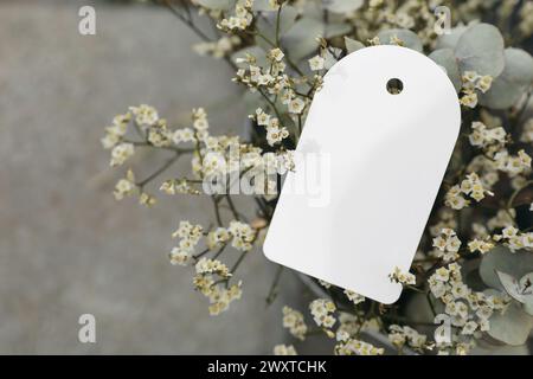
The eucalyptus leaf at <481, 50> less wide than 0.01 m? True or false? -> false
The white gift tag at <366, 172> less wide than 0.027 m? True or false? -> false
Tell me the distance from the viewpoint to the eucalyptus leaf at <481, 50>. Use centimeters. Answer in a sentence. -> The range from the camera to the eucalyptus leaf at <481, 50> is 37.2 cm.
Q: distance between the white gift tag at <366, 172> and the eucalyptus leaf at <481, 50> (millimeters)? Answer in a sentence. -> The distance of the white gift tag at <366, 172> from the eucalyptus leaf at <481, 50> is about 72 mm.
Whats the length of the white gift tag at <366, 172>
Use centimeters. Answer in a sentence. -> In the real world, the longest dimension of the white gift tag at <366, 172> is about 9.1 cm.
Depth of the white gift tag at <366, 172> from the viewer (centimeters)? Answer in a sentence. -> In camera coordinates, the white gift tag at <366, 172> has a depth of 35.0 cm.
